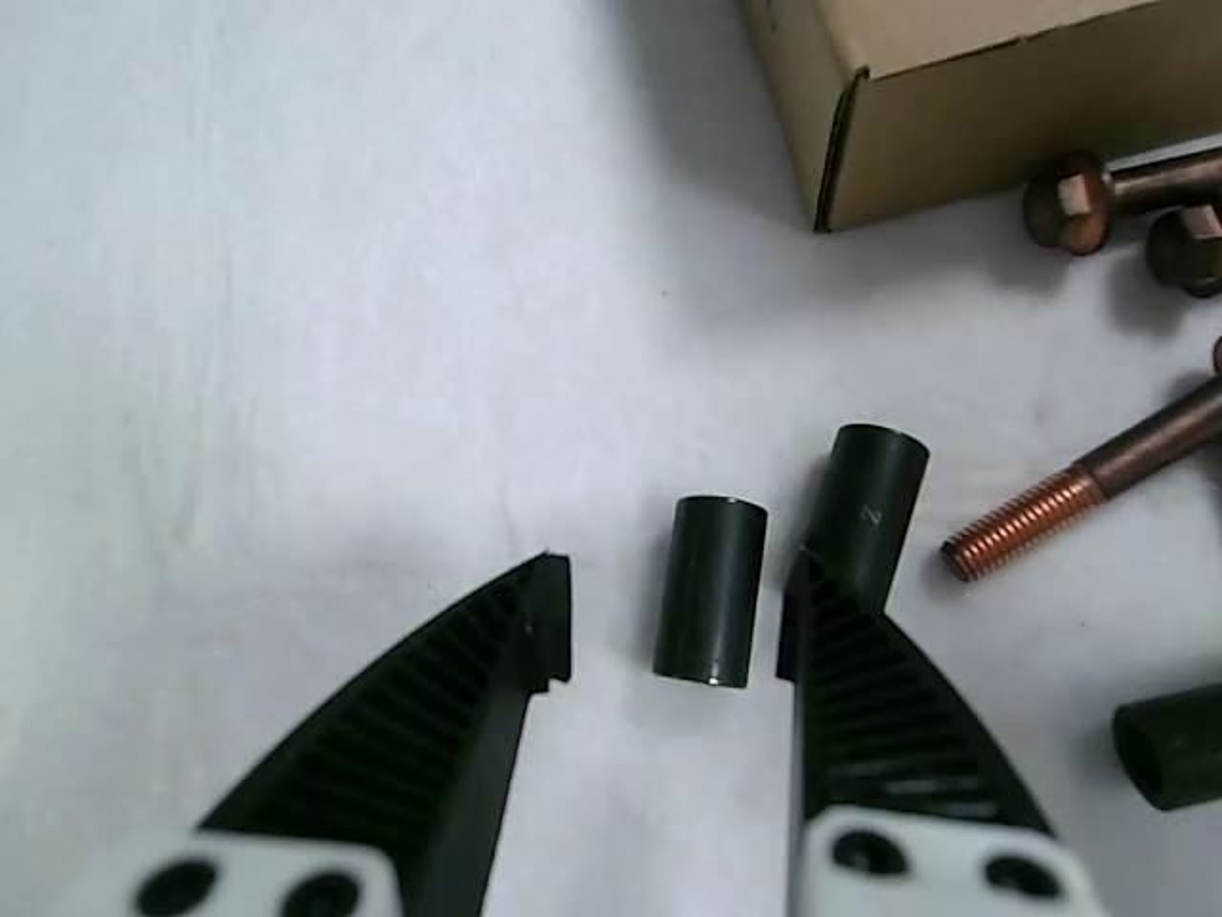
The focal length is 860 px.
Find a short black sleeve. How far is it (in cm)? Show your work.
Location: (711, 591)
Endpoints: (699, 683), (722, 498)
Size in the image = sqrt((722 - 699)^2 + (683 - 498)^2) = 186 px
Physical size ≈ 3.3 cm
Distance = focal length * physical size / size in the image = 860 * 3.3 / 186 = 15.3 cm
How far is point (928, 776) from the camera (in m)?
0.09
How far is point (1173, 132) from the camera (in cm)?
17.6
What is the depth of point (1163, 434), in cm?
15.9
